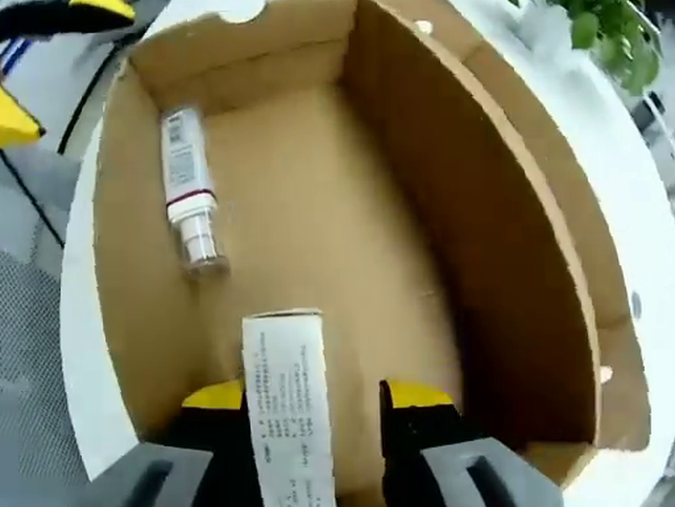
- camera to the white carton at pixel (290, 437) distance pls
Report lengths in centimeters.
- ~8.0cm
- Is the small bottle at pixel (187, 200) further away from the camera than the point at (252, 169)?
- nope
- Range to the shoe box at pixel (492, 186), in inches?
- ~4.3in
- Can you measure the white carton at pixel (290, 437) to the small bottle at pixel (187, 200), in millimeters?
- ~127mm
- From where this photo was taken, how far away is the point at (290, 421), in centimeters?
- ~8.2cm
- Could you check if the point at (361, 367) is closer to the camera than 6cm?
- nope
